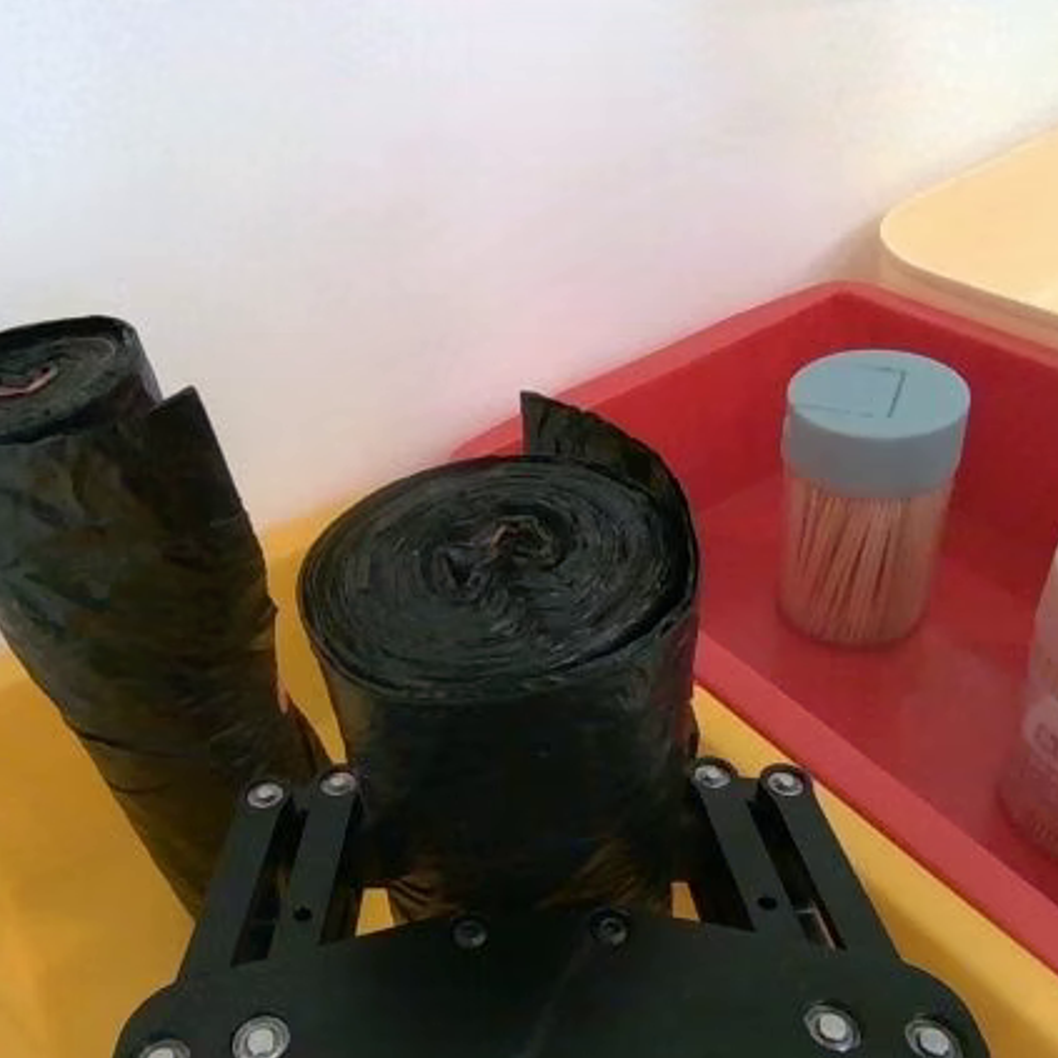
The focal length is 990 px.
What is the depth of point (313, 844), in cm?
14.2
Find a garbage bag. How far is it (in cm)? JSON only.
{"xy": [506, 651], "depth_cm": 11.5}
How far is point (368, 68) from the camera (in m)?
0.26
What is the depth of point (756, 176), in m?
0.36
